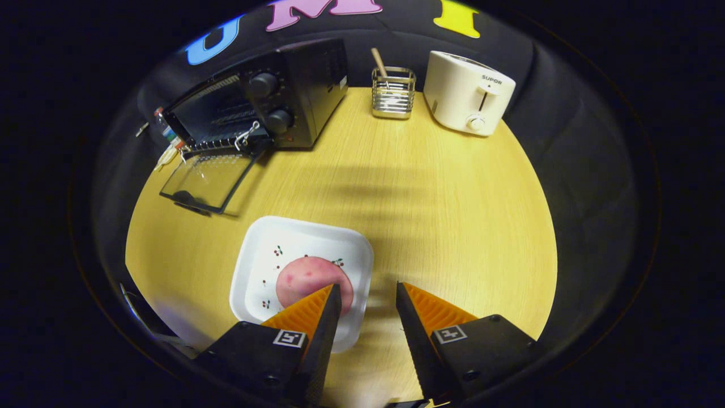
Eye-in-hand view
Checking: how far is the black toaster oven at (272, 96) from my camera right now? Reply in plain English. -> Relative to the camera, the black toaster oven at (272, 96) sits at a depth of 157mm.
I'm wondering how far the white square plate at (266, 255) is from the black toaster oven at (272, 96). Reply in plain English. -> The distance separating the black toaster oven at (272, 96) and the white square plate at (266, 255) is roughly 221mm.
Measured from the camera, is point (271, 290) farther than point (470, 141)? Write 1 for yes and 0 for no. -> 0
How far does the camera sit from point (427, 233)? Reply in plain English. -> The estimated depth of point (427, 233) from the camera is 208mm.
